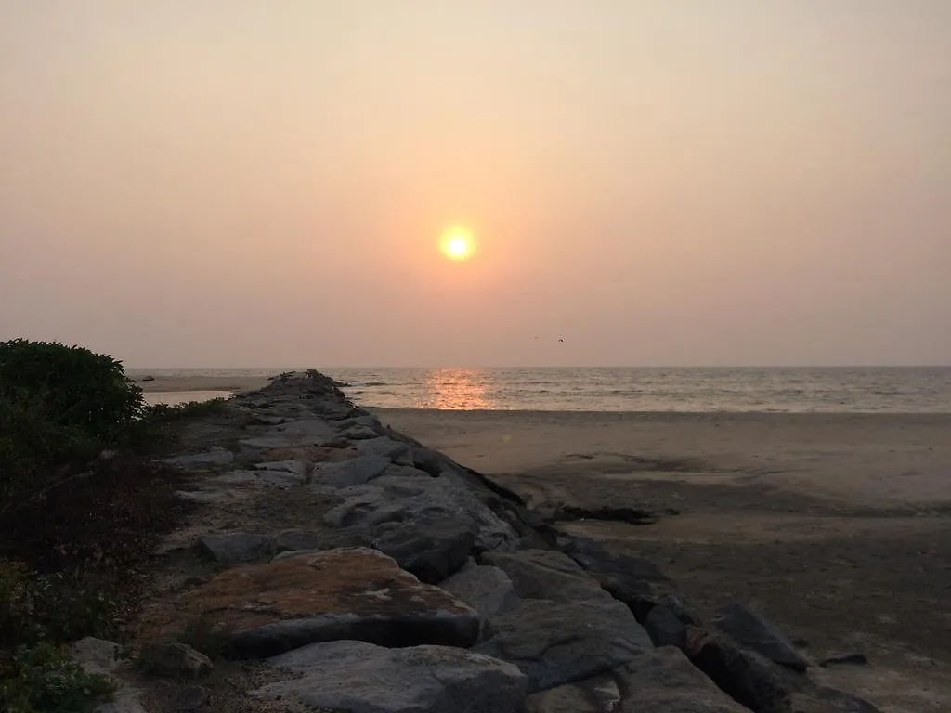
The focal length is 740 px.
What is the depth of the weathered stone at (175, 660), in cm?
325.0
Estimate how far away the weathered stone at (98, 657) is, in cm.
336.1
